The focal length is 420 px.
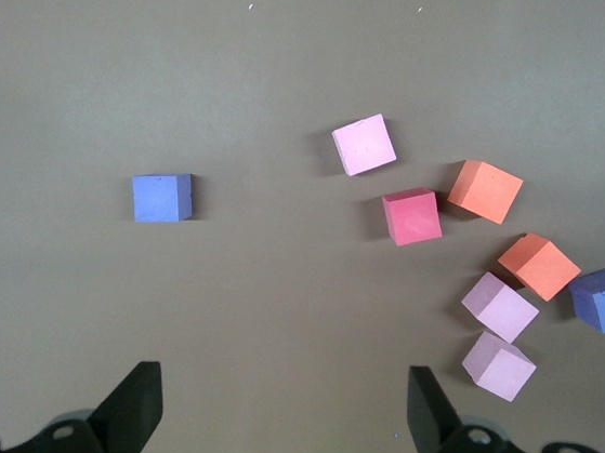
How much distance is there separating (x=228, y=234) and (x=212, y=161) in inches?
4.14

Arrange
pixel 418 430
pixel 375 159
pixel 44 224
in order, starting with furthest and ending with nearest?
1. pixel 44 224
2. pixel 375 159
3. pixel 418 430

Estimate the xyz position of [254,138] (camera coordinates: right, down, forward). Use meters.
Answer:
(-0.065, -0.121, 0.581)

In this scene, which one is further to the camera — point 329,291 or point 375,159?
point 329,291

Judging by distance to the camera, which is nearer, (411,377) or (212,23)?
(411,377)

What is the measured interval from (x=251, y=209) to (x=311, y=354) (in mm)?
239

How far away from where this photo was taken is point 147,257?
2.036ft

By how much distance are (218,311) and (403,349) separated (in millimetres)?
285

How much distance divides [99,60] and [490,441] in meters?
0.634

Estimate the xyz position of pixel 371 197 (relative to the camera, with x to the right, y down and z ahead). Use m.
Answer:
(0.098, -0.041, 0.590)

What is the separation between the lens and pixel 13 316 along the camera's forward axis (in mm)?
647

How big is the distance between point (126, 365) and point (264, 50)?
514 millimetres

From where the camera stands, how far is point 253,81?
1.862 feet

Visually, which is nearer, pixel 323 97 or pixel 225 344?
pixel 323 97

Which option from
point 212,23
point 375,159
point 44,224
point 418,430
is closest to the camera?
point 418,430

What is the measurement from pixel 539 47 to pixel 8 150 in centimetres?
74.3

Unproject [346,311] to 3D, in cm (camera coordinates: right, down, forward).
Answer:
(6.6, 12.7, 62.3)

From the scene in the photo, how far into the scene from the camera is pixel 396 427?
2.151ft

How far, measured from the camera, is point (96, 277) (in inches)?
24.79

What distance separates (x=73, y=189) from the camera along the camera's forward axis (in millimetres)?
606

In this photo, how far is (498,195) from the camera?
1.716 ft

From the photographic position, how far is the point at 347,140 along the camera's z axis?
518 mm

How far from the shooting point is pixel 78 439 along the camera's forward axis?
0.337 feet
